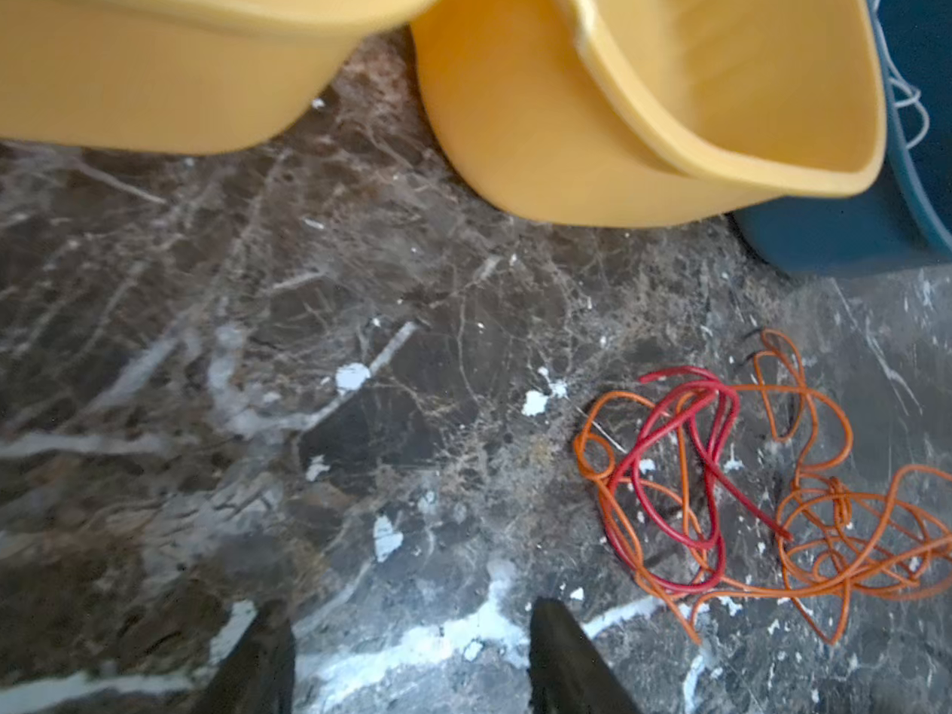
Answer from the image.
In the tool frame, the up-or-down offset from the tool line to the blue bin located at (931, 235) is 3.8 cm up.
The approach depth from the fingertips to the blue bin located at (931, 235) is about 11.6 cm.
The arm's lateral step to align the jaws with the blue bin located at (931, 235) is 19.1 cm right.
